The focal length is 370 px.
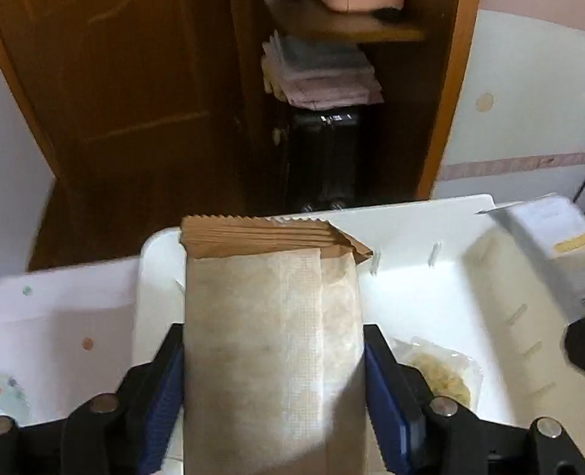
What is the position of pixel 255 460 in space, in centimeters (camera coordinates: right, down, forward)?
(-0.9, 5.8, 8.4)

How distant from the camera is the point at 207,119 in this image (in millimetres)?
1337

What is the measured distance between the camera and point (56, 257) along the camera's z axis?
115.4cm

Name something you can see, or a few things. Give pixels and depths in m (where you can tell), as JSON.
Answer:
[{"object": "white plastic bin", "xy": [454, 241], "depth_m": 0.322}, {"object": "clear snack bag", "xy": [439, 367]}, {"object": "brown paper snack packet", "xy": [272, 404], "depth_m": 0.091}, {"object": "oat packet", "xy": [575, 266]}]

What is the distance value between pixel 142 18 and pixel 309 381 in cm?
125.0

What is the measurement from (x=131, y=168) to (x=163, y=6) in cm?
69.4

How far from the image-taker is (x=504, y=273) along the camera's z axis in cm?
30.2

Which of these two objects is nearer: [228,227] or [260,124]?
[228,227]

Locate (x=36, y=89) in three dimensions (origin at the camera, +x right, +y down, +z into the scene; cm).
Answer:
(-92.1, -54.5, 104.4)

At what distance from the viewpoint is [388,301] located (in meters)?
0.324

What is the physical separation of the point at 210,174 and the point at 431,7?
1.006 metres

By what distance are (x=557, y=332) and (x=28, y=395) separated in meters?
0.461

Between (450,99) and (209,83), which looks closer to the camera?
(450,99)

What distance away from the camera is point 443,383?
242 millimetres

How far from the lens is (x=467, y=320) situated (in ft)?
1.014

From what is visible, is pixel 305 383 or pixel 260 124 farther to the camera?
pixel 260 124

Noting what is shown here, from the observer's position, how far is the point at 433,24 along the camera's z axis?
613 mm

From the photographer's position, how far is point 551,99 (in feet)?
2.439
